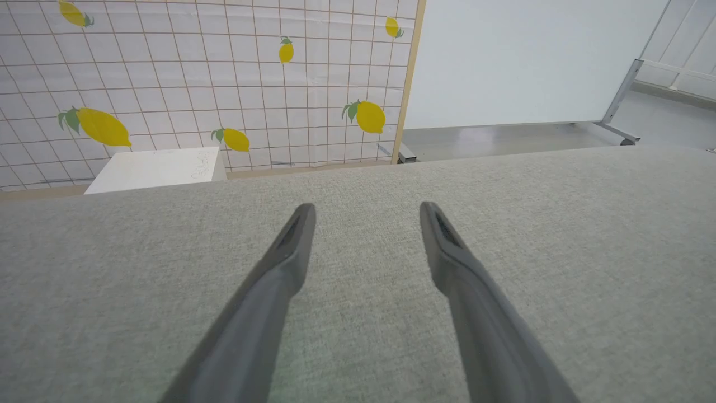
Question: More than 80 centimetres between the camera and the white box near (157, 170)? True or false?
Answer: false

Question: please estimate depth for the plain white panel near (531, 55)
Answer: 95.4 centimetres

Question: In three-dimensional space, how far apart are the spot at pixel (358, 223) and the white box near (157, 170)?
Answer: 58.2 centimetres

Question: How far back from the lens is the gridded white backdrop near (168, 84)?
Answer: 54.6 centimetres

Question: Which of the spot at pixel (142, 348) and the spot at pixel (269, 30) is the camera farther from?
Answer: the spot at pixel (269, 30)

